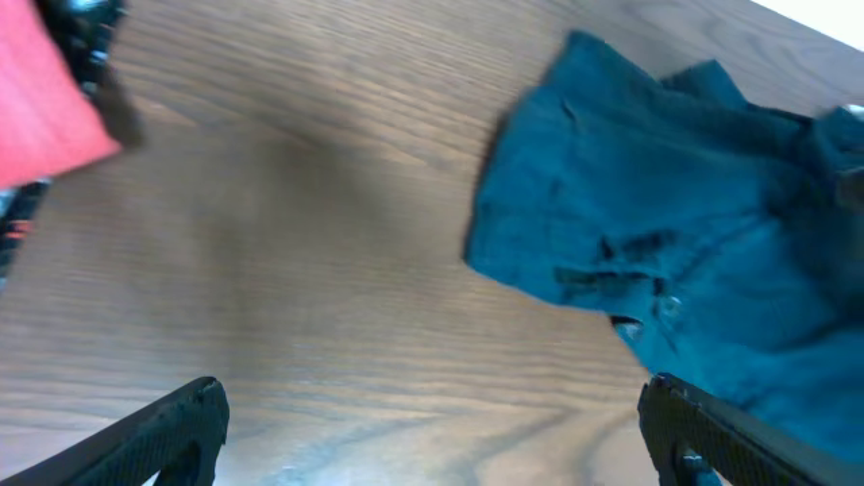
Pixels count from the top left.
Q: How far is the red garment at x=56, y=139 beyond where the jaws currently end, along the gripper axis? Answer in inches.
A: 5.2 in.
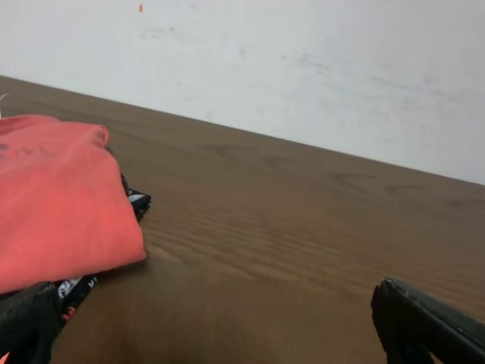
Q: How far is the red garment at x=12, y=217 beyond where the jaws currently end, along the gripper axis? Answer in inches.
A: 4.9 in.
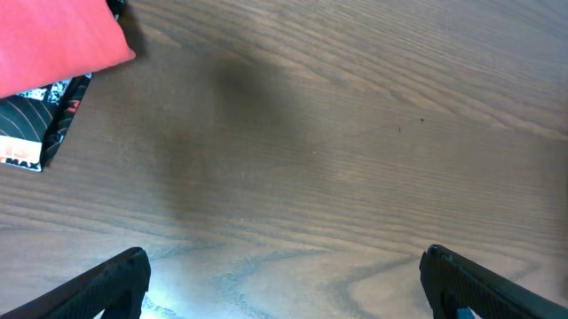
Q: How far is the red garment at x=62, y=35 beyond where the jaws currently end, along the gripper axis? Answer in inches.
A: 5.5 in.
